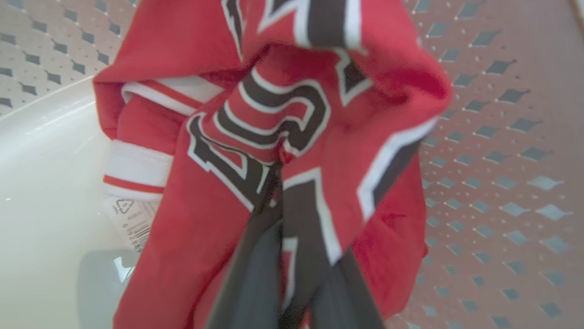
Tell me how far into the scene the laundry basket at (513, 122) sits, measured from the camera. Answer in a sentence.
Looking through the camera, the laundry basket at (513, 122) is about 109 millimetres away.
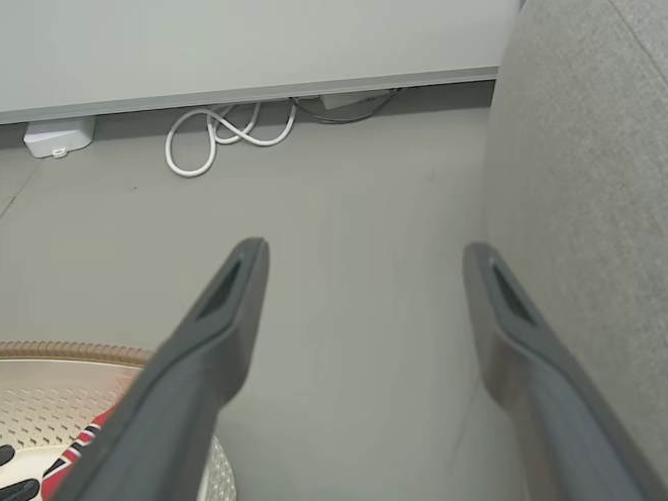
Tell me how far into the scene the point at (313, 118) sits, measured from the camera. Answer in a sentence.
Looking through the camera, the point at (313, 118) is about 753 millimetres away.
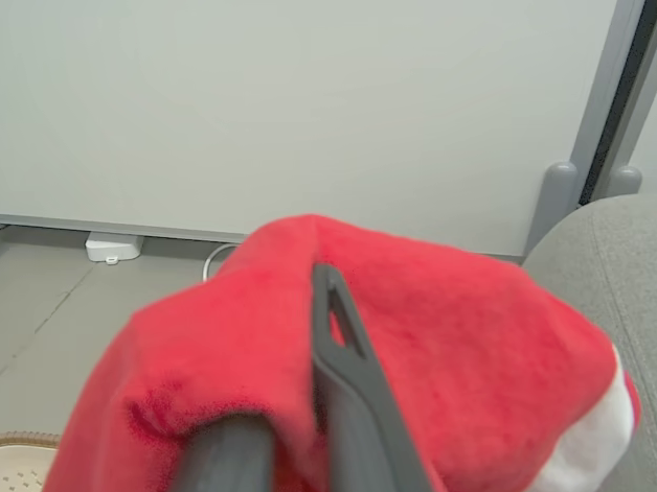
Tell me how far into the scene the point at (189, 160) sits, measured from the camera. Answer in a sentence.
Looking through the camera, the point at (189, 160) is about 759 millimetres away.
